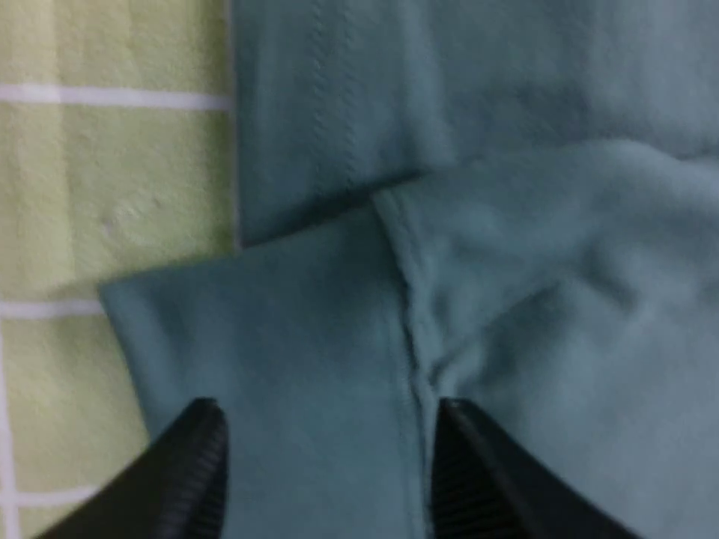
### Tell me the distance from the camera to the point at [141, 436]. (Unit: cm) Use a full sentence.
The point at [141, 436] lies at roughly 13.4 centimetres from the camera.

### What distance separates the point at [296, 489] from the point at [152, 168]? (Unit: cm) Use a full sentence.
From the point at [296, 489] to the point at [152, 168] it is 7.4 centimetres.

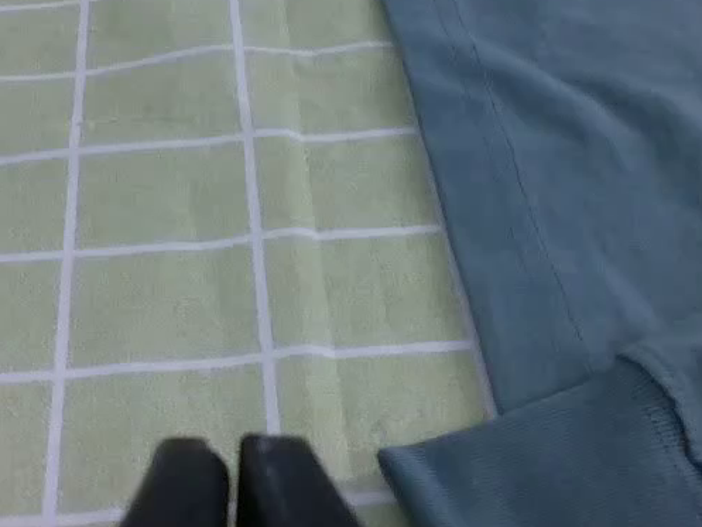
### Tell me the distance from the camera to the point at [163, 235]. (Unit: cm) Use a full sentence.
The point at [163, 235] lies at roughly 31.8 centimetres from the camera.

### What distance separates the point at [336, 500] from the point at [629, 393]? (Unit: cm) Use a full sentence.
From the point at [336, 500] to the point at [629, 393] it is 19.2 centimetres.

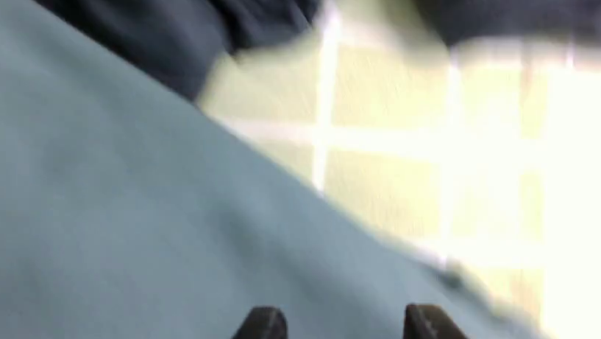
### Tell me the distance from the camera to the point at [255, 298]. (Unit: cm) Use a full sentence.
The point at [255, 298] lies at roughly 20.4 centimetres from the camera.

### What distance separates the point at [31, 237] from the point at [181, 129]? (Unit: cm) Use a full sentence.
From the point at [31, 237] to the point at [181, 129] it is 5.2 centimetres.

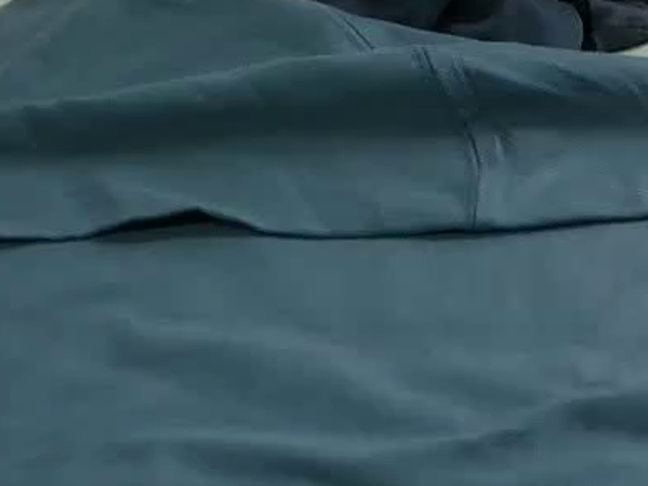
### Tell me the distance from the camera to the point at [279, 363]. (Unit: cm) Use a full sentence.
The point at [279, 363] lies at roughly 37.3 centimetres from the camera.

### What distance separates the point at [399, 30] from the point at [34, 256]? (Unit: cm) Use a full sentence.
From the point at [399, 30] to the point at [34, 256] it is 12.4 centimetres.

